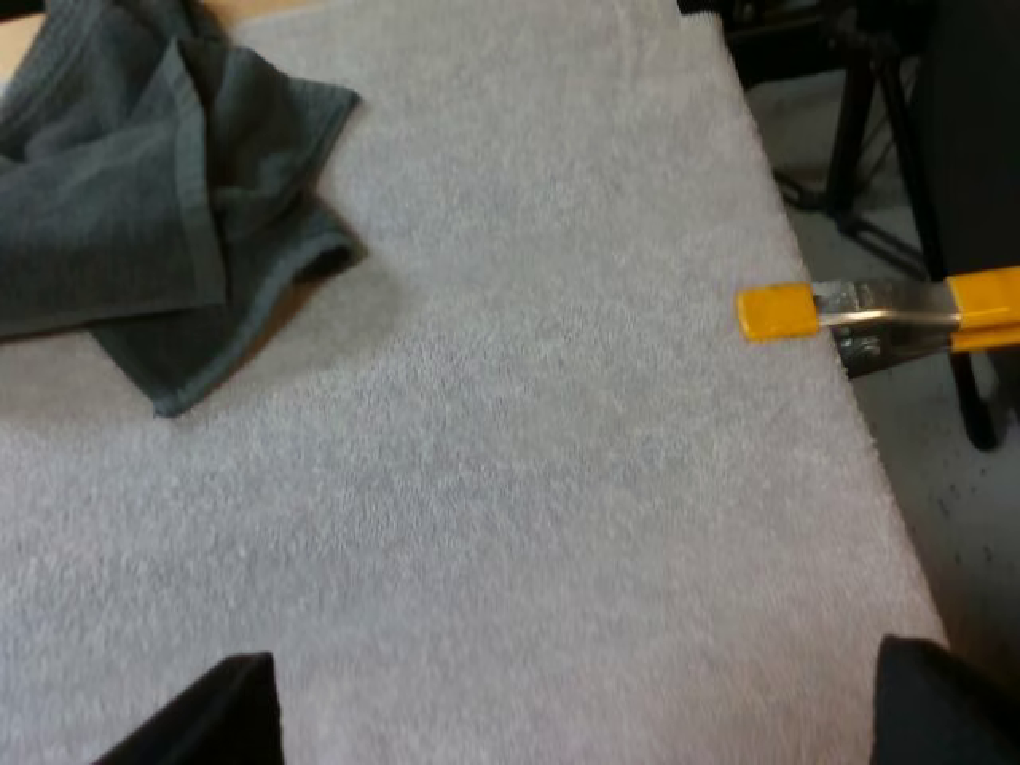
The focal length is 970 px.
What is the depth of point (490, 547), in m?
0.394
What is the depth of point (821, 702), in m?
0.362
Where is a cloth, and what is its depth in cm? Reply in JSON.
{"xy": [161, 155], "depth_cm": 43.0}
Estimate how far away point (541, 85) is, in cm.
47.9
